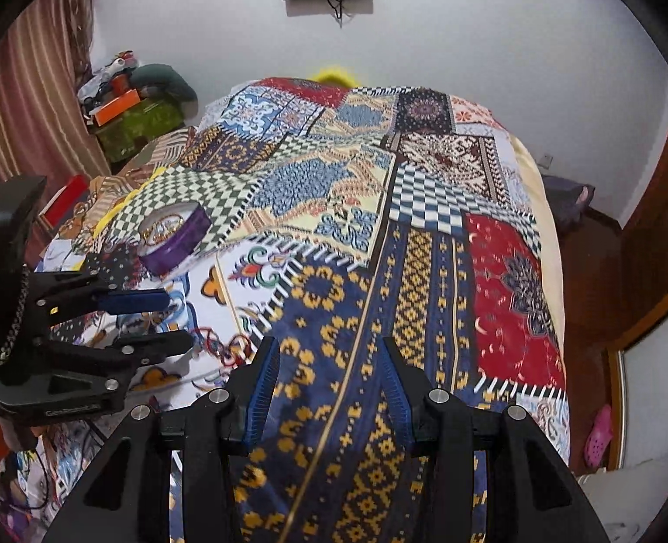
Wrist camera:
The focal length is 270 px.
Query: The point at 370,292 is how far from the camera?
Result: About 21.4 cm.
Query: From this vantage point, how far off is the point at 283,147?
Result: I'd estimate 48.2 cm.
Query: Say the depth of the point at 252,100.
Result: It's about 51.3 cm away.
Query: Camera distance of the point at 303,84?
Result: It's 61.7 cm away.
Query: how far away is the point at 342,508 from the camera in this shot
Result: 9.7 cm.
